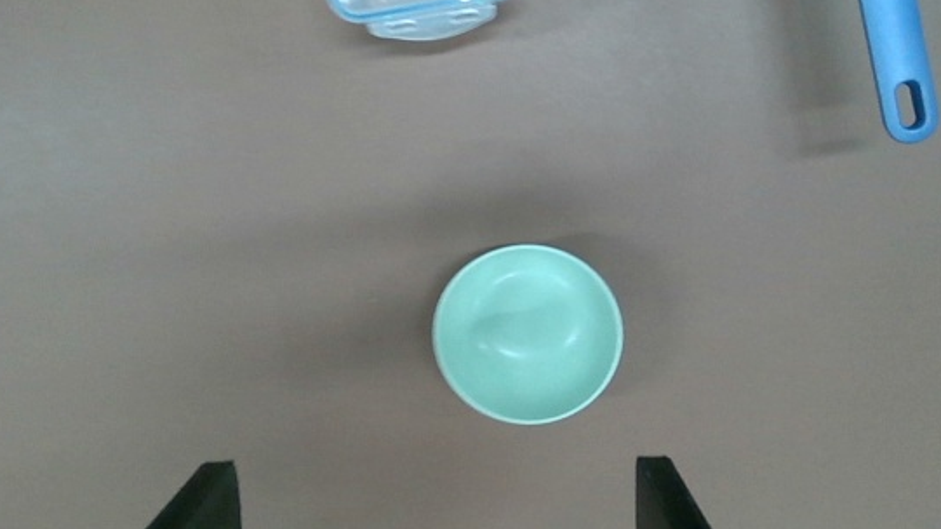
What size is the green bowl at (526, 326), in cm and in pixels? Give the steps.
Actual size ≈ 13.7 cm
Opposite edges: (433, 334), (621, 334)
Apparent size = 621 - 433 = 188 px
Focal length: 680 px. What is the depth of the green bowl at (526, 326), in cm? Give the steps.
Distance = focal length × actual size / apparent size = 680 × 13.7 / 188 = 49.6 cm
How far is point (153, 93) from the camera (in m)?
0.527
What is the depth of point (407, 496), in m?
0.570
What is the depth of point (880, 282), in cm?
50.3
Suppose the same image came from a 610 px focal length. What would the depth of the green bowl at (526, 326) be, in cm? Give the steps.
Distance = focal length × actual size / apparent size = 610 × 13.7 / 188 = 44.5 cm
